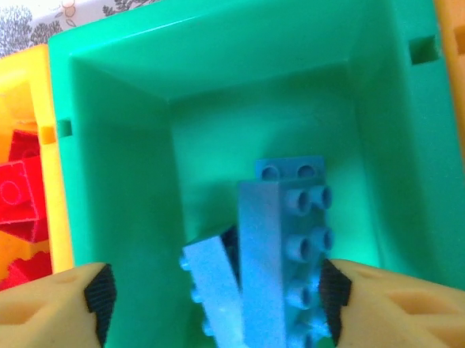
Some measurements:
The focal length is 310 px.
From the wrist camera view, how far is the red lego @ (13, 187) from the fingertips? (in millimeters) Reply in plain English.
roughly 129 mm
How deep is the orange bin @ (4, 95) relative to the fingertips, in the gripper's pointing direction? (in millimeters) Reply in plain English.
Looks like 66 mm.
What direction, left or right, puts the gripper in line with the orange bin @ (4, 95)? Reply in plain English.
Hmm, left.
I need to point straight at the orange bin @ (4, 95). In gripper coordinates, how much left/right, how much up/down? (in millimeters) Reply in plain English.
You'd move 94 mm left and 40 mm up.
